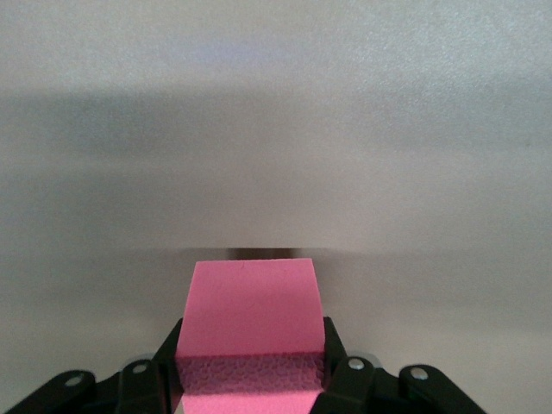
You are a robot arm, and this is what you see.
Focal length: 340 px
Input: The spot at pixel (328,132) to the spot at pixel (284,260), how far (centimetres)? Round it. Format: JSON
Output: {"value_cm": 7}
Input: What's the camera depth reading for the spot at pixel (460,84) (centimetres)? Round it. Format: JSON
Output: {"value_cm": 16}
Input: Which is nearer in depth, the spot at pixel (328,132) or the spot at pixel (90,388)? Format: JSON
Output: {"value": "spot at pixel (90,388)"}
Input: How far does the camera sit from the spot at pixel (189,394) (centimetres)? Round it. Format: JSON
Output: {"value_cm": 12}
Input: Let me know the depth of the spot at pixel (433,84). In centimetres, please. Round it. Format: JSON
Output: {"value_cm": 16}
